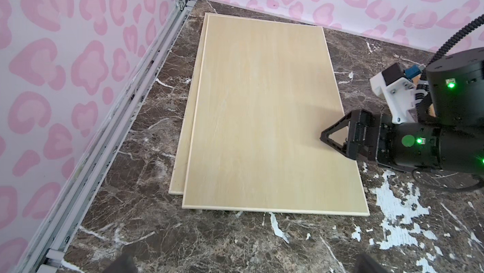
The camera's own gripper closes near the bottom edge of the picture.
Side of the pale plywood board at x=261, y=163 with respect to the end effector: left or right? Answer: Aligning the TCP with the pale plywood board at x=261, y=163 requires a shift to the right.
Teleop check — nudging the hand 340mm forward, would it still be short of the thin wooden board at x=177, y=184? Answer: no
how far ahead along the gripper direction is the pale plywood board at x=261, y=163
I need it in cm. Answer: Looking down the gripper's axis, the fingertips are behind the pale plywood board at x=261, y=163 by 27.4cm.
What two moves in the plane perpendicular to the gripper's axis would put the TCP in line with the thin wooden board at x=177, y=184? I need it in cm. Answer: The sideways and vertical offset from the gripper's axis to the thin wooden board at x=177, y=184 is 10.7cm to the left and 14.6cm down.
